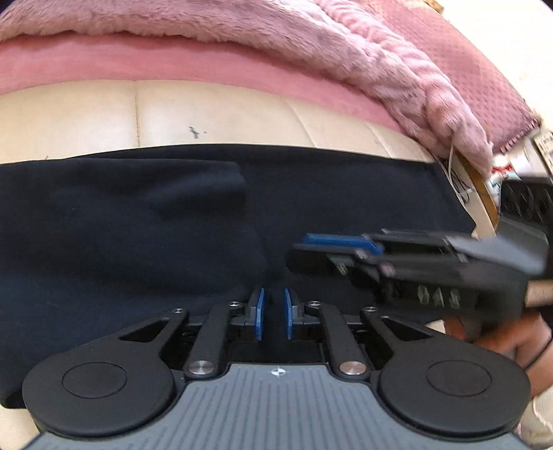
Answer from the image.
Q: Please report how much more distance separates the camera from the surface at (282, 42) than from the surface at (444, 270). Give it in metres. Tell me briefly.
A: The surface at (282, 42) is 0.204 meters farther back.
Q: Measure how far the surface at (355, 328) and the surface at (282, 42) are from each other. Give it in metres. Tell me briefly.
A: Roughly 0.387 meters.
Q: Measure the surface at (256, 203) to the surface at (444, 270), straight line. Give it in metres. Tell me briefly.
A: 0.152 meters or so.
